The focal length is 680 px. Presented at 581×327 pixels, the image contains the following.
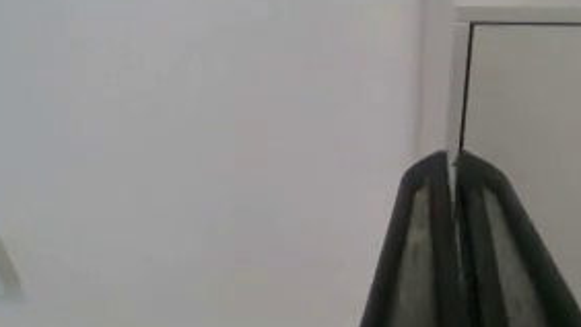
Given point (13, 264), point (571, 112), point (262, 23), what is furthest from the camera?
point (13, 264)

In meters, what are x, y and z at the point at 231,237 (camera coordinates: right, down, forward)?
(-0.071, 0.091, 0.842)

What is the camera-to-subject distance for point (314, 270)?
34.05 inches

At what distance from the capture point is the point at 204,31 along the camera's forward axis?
0.686 m

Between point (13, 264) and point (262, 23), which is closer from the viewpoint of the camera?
point (262, 23)

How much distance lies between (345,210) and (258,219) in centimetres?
10.5

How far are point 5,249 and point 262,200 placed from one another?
1.100 ft

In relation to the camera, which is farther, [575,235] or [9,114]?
[9,114]

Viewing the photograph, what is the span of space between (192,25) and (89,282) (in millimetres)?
403

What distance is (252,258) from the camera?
0.861 metres

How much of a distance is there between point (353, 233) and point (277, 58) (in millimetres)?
245

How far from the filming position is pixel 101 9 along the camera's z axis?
684mm

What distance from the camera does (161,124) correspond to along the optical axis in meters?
0.754

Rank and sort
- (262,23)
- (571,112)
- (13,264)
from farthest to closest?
(13,264) > (262,23) > (571,112)

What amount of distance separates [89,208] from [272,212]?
21.6cm

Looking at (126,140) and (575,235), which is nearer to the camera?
(575,235)

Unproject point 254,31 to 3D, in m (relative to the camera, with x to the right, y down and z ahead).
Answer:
(-0.034, -0.130, 0.680)

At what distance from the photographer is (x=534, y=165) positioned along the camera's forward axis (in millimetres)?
410

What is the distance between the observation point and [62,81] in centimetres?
73.5

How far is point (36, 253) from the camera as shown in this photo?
88.6 centimetres

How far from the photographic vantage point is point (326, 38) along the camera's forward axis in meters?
0.673

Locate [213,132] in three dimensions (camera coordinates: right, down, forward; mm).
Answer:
(-82, -33, 752)

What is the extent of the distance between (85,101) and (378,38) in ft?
1.033
